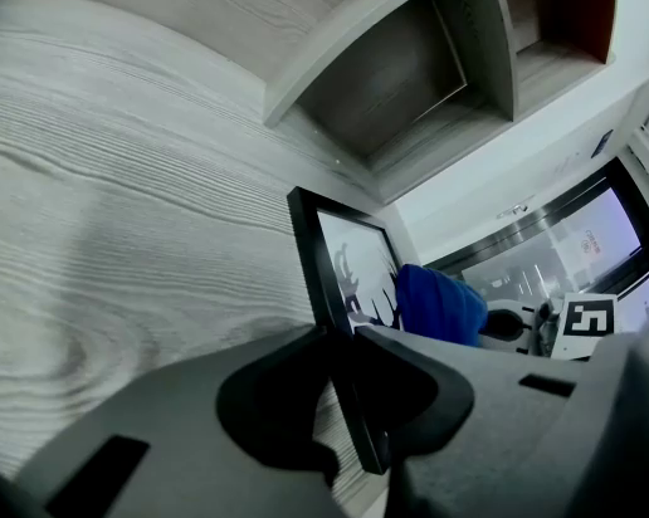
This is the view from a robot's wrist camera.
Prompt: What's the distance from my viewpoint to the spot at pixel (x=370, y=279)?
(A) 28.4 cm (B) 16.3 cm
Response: B

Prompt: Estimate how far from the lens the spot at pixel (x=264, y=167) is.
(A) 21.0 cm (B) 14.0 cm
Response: B

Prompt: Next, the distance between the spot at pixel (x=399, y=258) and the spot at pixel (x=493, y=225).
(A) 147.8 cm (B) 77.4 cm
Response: A

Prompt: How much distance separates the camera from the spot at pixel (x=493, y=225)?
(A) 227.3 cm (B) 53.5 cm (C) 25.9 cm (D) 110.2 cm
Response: D

